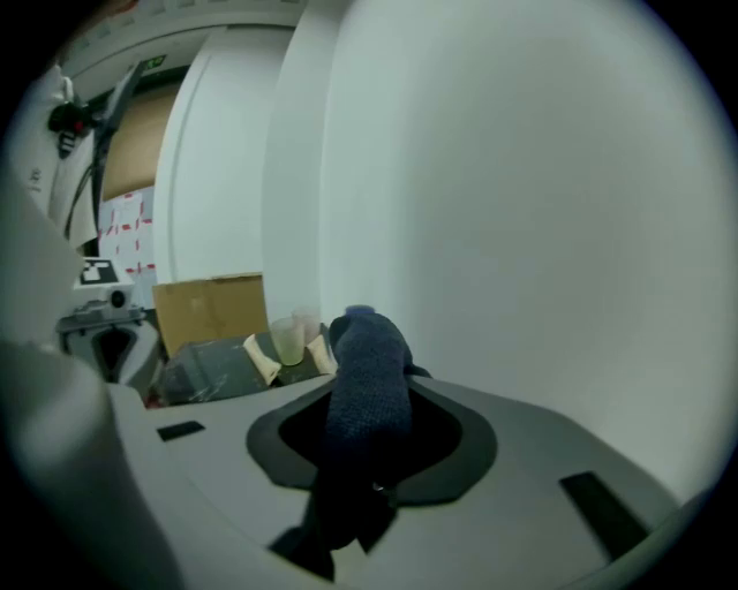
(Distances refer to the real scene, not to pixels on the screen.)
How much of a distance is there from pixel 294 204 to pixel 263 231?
137 millimetres

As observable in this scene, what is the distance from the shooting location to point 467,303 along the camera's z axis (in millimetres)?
146

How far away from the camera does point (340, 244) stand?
41.8 centimetres

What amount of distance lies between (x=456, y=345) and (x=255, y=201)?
98.3 centimetres

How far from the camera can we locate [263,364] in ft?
1.12

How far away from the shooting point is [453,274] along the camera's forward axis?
6.19 inches

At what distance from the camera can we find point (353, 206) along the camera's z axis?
337 mm

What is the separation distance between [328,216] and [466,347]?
1.618 feet

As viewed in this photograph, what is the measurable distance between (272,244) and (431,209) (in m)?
0.54

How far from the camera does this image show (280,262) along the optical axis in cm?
55.4

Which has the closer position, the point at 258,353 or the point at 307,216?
the point at 258,353

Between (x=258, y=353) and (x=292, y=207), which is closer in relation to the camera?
(x=258, y=353)

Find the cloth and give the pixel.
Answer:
[368, 393]

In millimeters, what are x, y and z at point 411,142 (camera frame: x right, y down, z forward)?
(53, -186, 176)

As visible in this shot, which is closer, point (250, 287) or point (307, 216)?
point (307, 216)

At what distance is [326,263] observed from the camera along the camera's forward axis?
540 millimetres

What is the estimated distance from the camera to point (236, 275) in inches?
29.19

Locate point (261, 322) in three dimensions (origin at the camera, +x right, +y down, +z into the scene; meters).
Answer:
(-0.578, 0.169, 0.837)
